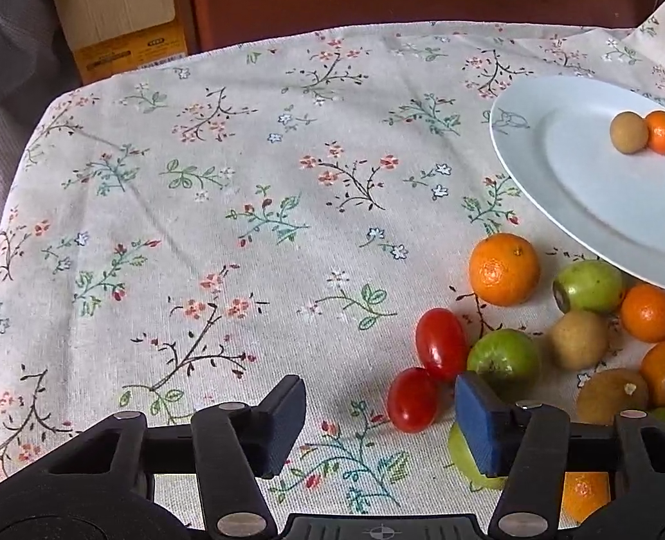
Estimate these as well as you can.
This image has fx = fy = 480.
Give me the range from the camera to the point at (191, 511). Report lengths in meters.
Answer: About 0.155 m.
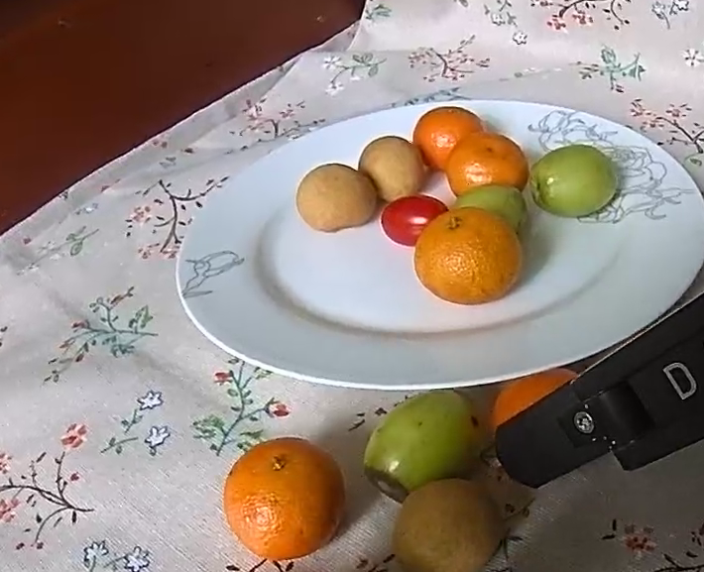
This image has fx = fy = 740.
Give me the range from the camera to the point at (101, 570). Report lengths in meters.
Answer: About 0.199 m.
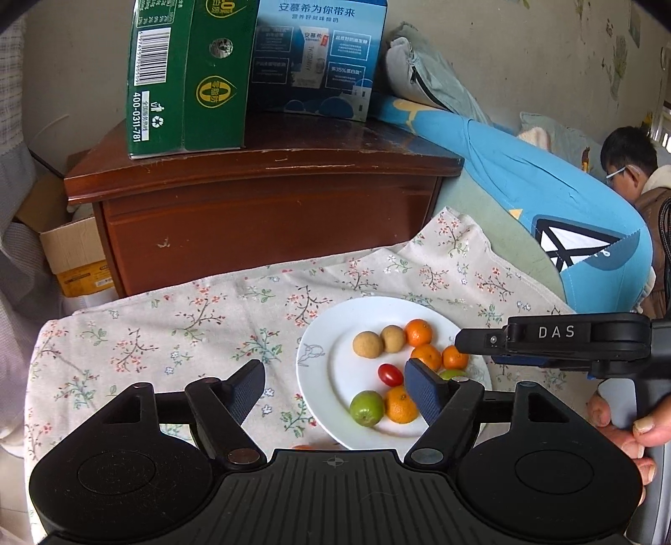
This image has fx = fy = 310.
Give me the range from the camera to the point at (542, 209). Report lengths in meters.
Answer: About 0.308 m.
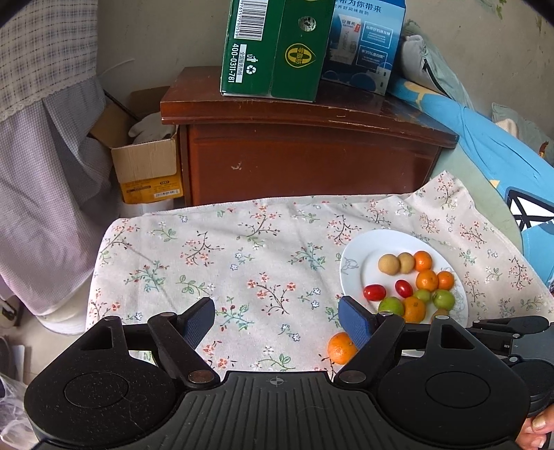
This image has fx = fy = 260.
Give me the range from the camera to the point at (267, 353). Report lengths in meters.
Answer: About 0.238 m.
